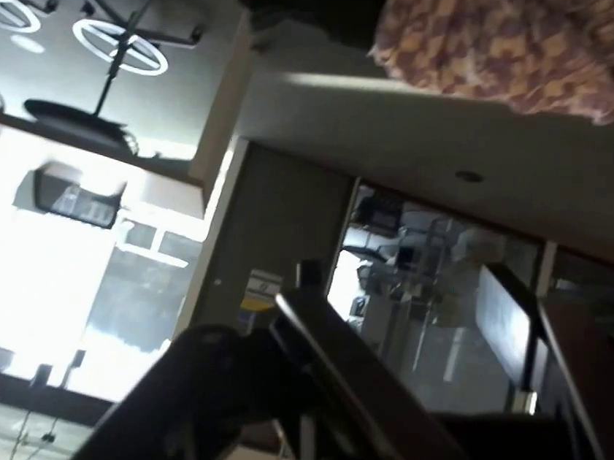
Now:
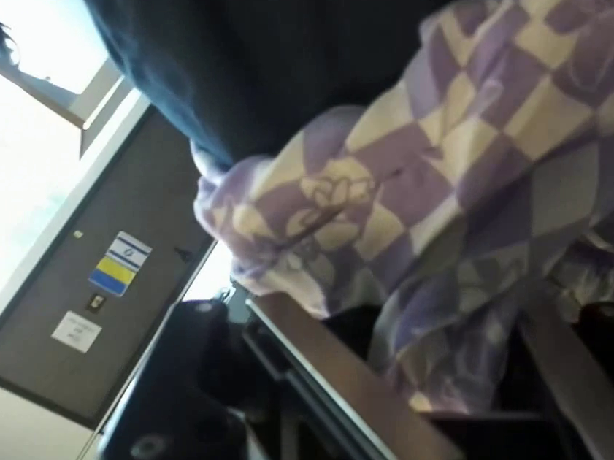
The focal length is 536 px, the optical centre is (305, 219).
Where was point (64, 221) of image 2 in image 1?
[204, 272]
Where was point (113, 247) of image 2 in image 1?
[250, 286]
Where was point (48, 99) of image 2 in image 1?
[168, 172]
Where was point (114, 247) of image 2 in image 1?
[251, 285]
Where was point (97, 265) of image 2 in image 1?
[241, 304]
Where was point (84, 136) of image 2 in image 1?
[204, 195]
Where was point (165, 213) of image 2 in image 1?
[285, 243]
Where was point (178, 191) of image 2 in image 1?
[291, 220]
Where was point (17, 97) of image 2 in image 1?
[145, 178]
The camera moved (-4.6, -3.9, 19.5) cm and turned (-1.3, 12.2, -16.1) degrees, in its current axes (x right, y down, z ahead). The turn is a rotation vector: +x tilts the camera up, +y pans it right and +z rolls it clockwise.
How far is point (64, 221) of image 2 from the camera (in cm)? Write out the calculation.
In image 1: (204, 272)
Lens distortion: small
With the camera's turn undone = (204, 272) rotated by (1.3, -12.2, 16.1) degrees = (71, 214)
Shift in x = 71 - 64 = 7 px, too small to triangulate
Depth by eye ≈ 419.2 cm
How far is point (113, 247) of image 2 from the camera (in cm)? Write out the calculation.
In image 1: (250, 286)
Lens distortion: small
With the camera's turn undone = (250, 286) rotated by (1.3, -12.2, 16.1) degrees = (116, 242)
Shift in y = 242 - 247 = -5 px, too small to triangulate
Depth by eye ≈ 427.6 cm
